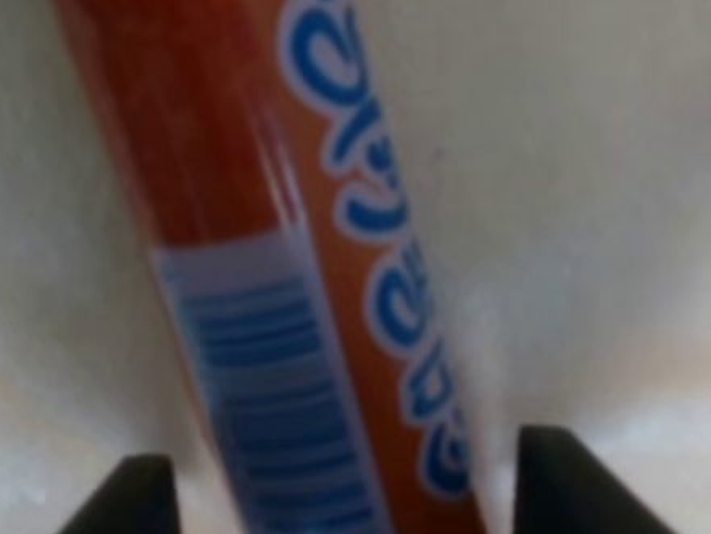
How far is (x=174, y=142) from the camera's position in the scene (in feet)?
0.30

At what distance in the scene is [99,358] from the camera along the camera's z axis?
0.414 feet

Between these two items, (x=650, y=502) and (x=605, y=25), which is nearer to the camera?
(x=605, y=25)

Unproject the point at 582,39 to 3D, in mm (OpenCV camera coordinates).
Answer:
(26, -26, 112)

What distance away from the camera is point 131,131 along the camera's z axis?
0.09 metres

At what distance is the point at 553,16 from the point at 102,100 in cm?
5.1

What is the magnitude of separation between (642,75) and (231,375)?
5.8 centimetres

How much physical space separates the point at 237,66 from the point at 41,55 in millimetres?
36

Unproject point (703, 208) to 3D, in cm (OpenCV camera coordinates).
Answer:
(4.2, -0.7, 11.8)

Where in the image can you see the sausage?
(213,113)

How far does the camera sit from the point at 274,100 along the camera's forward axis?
3.56 inches

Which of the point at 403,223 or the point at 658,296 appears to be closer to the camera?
the point at 403,223

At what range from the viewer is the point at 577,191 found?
11.8cm

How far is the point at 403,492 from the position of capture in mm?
104

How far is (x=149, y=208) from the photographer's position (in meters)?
0.10

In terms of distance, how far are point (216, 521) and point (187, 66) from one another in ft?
0.22

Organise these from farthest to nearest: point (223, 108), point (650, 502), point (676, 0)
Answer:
point (650, 502) → point (676, 0) → point (223, 108)

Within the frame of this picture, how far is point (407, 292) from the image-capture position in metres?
0.10
